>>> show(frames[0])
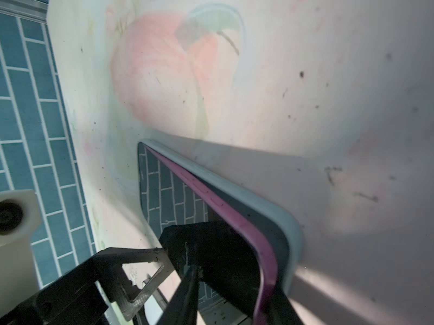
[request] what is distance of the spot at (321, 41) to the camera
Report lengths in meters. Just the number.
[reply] 0.06
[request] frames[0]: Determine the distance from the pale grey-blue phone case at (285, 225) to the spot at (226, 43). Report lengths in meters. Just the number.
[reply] 0.09
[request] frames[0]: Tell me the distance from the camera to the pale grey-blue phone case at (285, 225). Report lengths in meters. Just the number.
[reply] 0.08
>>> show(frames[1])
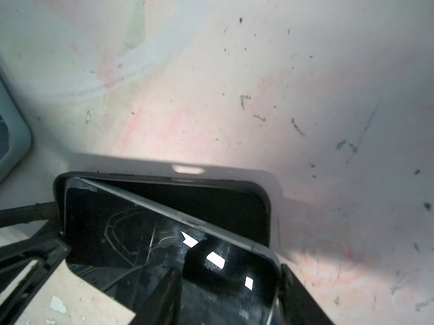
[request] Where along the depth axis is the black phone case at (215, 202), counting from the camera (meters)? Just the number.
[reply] 0.10
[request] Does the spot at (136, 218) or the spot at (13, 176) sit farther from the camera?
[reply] spot at (13, 176)
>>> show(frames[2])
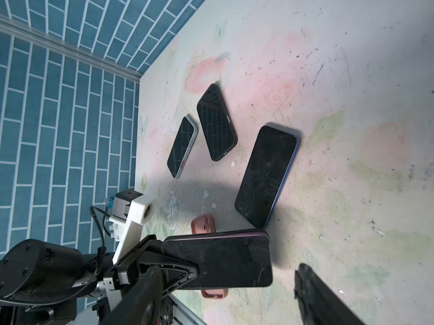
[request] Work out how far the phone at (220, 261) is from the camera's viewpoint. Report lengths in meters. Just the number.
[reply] 0.23
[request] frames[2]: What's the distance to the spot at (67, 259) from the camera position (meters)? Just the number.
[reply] 0.21
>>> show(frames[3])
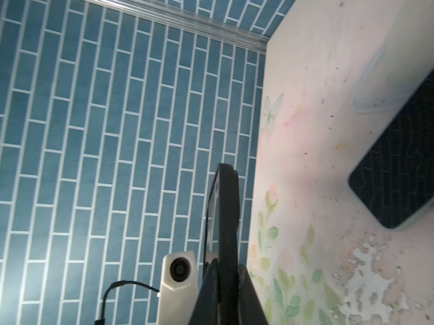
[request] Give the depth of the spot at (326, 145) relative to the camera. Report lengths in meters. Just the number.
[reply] 0.27
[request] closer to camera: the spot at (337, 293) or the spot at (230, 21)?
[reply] spot at (337, 293)
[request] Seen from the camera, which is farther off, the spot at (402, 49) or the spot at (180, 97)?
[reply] spot at (180, 97)
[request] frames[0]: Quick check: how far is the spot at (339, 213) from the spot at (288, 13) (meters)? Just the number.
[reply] 0.07
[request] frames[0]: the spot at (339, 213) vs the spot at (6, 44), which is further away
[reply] spot at (6, 44)
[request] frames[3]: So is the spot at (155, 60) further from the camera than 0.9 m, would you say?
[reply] no
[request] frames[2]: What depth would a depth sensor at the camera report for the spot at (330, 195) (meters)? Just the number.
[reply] 0.22
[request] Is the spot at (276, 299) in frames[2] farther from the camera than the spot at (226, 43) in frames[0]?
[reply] yes
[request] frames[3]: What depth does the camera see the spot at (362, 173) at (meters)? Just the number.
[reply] 0.20
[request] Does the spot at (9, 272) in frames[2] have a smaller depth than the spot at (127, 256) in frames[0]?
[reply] no
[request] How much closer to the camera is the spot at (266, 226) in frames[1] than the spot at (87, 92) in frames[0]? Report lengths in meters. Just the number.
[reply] 0.20
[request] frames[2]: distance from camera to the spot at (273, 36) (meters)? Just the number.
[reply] 0.31
